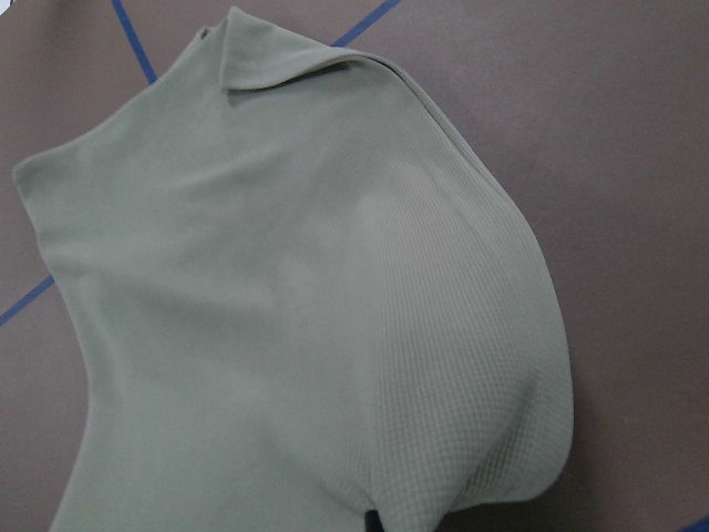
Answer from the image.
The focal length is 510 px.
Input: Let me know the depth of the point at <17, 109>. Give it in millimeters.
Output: 571 mm
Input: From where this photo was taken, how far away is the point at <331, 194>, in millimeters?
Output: 366 mm
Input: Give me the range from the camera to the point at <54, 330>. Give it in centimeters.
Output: 45.4 cm
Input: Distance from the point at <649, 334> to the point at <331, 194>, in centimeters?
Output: 21.6 cm
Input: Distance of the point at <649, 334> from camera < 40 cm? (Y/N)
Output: Y
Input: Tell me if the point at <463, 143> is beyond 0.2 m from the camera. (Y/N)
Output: Y
